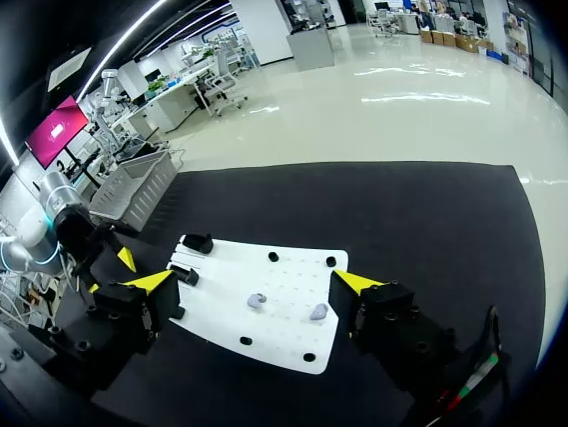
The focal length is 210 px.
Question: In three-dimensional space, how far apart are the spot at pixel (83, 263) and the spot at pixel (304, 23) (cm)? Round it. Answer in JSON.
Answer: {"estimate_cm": 473}

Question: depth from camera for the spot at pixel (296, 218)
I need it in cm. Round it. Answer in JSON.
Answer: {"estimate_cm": 33}

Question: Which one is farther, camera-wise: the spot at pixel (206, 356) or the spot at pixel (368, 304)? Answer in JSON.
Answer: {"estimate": "spot at pixel (206, 356)"}

